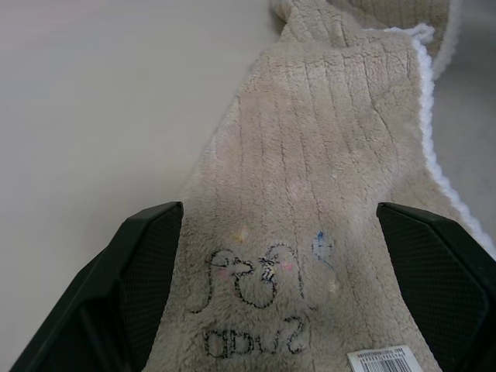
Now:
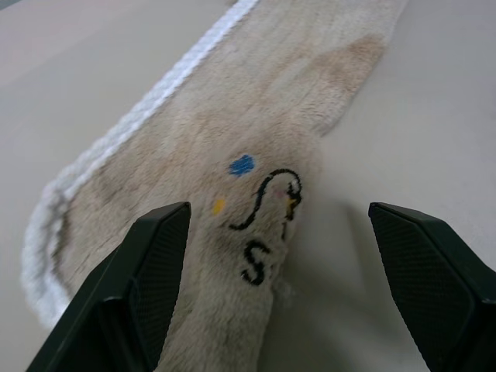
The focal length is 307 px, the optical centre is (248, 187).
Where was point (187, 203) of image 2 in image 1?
on the gripper
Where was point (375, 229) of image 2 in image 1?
on the gripper
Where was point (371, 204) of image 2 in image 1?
on the gripper
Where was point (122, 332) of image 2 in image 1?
on the gripper
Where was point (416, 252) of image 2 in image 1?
on the gripper
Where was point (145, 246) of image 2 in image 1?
on the gripper
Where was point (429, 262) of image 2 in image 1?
on the gripper
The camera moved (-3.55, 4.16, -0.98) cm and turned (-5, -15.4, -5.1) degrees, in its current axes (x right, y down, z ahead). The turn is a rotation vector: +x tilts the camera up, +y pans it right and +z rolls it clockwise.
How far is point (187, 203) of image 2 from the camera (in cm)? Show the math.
In image 1: it moves with the camera, so can't triangulate
Depth: about 9.2 cm
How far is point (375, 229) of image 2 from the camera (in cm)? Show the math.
In image 1: it moves with the camera, so can't triangulate
Depth: about 9.6 cm
